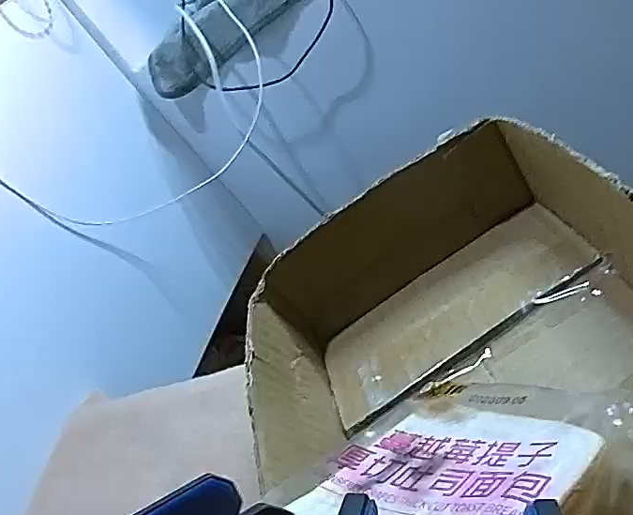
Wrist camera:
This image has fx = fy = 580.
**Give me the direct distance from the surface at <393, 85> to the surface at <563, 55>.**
193 millimeters

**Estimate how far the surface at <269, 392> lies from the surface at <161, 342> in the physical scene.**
473 millimeters

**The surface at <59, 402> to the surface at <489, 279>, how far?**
479 millimeters

